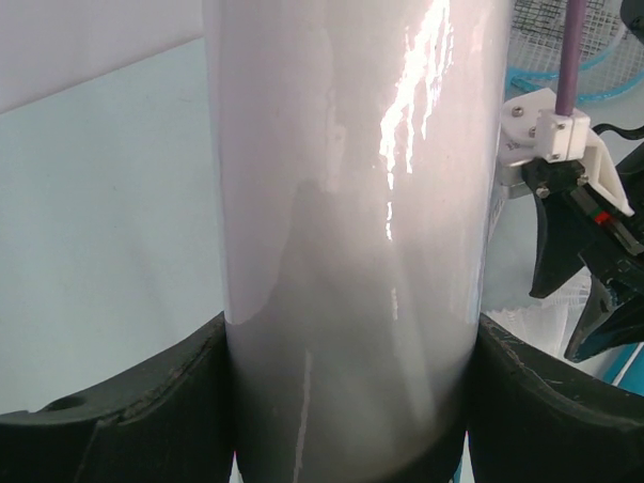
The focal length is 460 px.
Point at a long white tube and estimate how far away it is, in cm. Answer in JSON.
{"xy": [357, 82], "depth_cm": 7.4}
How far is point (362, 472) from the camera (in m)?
0.10
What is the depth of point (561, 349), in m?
0.39
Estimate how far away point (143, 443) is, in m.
0.07
